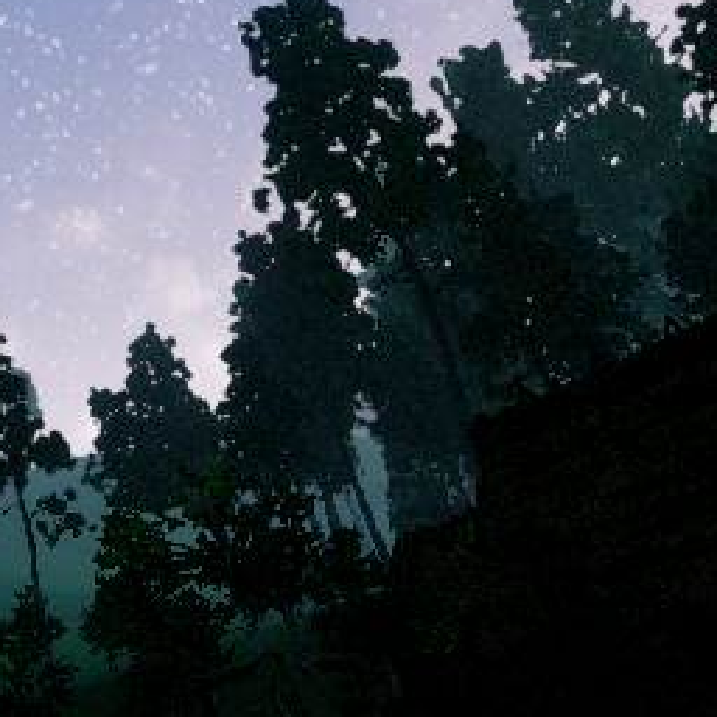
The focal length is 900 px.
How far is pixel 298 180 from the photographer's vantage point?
77.7 metres

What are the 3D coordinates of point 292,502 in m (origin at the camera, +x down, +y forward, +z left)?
(7.71, 48.18, 3.70)

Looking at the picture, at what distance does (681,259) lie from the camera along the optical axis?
7894cm

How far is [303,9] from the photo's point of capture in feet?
264

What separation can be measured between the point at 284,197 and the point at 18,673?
1931 inches

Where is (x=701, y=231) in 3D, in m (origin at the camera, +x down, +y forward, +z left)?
(-10.34, 79.11, -26.91)

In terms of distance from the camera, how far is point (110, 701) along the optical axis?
5760cm

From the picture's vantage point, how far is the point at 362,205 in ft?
231

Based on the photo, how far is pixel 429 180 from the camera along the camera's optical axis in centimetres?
7638

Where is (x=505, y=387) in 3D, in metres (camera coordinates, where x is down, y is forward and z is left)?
(2.23, 71.88, -10.70)

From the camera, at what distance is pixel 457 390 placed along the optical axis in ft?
251

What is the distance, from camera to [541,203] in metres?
82.5

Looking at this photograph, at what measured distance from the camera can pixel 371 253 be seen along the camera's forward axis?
7156 cm
